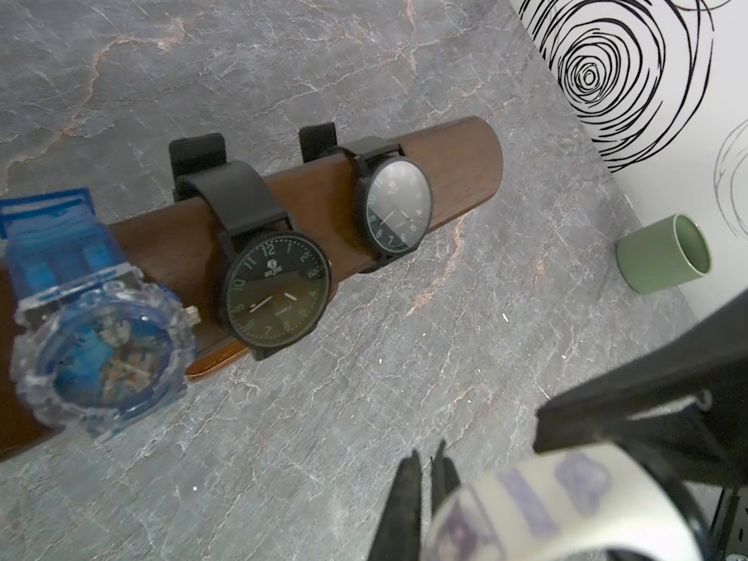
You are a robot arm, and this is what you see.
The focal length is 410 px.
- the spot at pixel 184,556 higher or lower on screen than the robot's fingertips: lower
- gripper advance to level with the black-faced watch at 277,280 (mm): 57
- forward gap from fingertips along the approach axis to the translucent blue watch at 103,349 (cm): 2
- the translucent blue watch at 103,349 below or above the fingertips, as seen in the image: above
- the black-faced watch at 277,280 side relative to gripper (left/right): left
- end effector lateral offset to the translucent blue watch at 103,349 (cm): 8 to the left
